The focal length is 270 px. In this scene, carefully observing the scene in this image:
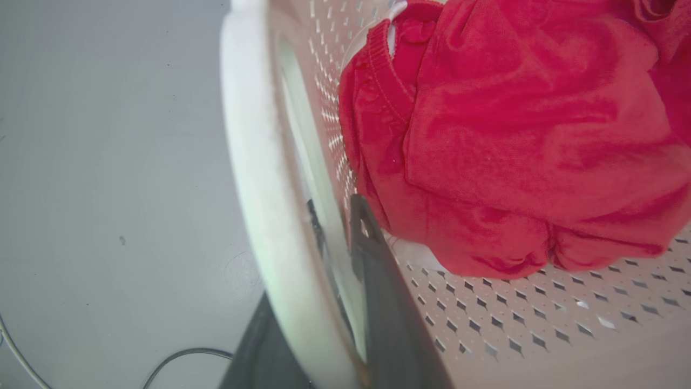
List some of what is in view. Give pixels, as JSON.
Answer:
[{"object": "perforated wall", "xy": [540, 319]}, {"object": "crumpled red garment", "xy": [513, 135]}]

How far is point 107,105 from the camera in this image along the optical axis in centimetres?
39.6

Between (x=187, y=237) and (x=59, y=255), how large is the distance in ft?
0.771

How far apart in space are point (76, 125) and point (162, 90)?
0.160 m

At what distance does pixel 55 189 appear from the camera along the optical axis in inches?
16.16

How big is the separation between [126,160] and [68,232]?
0.163 meters

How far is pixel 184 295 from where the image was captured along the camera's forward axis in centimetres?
37.7

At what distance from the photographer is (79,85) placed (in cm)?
39.5

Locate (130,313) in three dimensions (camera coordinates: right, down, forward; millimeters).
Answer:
(-322, 193, 389)

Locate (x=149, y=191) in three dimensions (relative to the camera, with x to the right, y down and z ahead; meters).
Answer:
(-0.300, 0.008, 0.404)

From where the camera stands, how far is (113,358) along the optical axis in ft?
1.222

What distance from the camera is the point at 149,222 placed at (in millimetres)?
406

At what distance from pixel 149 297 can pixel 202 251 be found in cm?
11.0

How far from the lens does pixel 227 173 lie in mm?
391

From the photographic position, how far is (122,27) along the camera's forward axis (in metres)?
0.384
